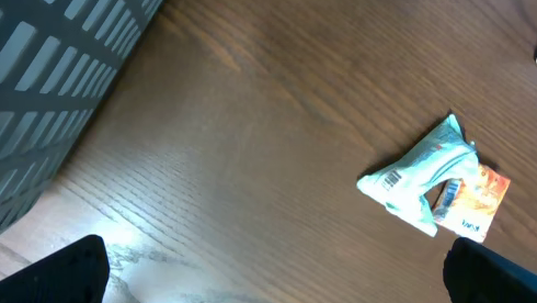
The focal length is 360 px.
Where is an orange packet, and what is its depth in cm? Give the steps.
Position in the image: (467, 203)
Edges: (455, 232), (485, 166)
Apparent size = sqrt((485 - 455)**2 + (232 - 166)**2) = 72 px
Real size ~ 7.5 cm
Distance from the camera = focal length * real size / apparent size = 360 * 7.5 / 72 = 37.5 cm
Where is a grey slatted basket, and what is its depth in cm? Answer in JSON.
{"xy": [22, 64], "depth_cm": 14.5}
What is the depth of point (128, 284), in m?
0.334
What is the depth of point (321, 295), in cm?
36.6
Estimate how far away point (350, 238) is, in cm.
37.0
